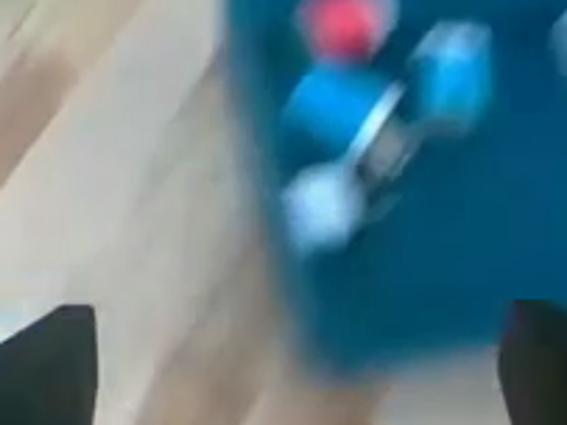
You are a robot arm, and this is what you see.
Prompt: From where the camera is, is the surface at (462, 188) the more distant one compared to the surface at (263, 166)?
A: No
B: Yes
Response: B: Yes

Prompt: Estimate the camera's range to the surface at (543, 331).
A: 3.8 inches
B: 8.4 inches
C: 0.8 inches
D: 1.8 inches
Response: A: 3.8 inches

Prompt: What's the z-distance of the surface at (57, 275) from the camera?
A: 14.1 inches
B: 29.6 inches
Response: A: 14.1 inches

